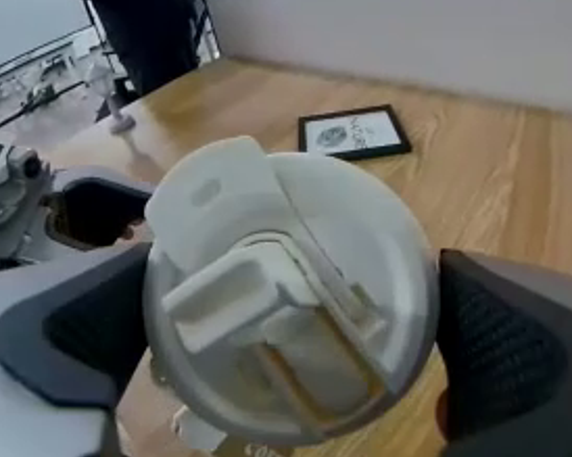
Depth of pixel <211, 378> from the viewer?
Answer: roughly 0.083 m
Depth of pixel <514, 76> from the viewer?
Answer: roughly 0.508 m
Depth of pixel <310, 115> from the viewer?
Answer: roughly 0.646 m
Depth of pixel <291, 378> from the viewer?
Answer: roughly 0.082 m
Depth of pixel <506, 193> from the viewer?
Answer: roughly 0.427 m
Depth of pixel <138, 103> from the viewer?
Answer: roughly 0.887 m
